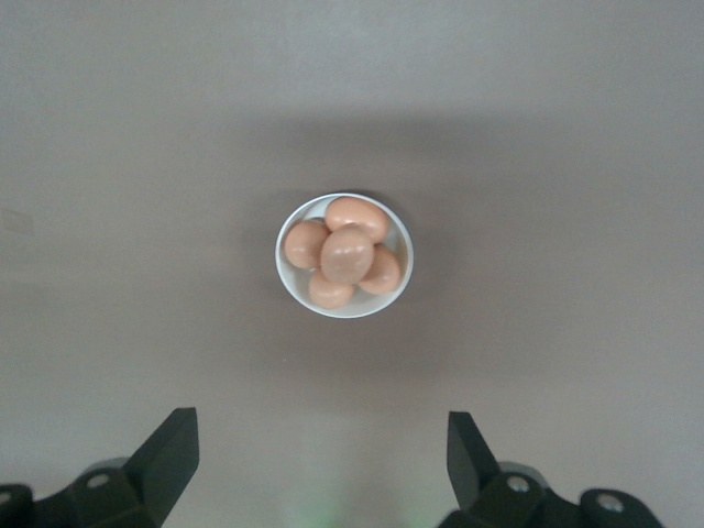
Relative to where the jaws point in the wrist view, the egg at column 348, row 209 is 3.3 inches up.
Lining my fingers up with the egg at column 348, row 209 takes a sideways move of 0.3 inches to the right.
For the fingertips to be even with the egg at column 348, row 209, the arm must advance 8.4 inches.
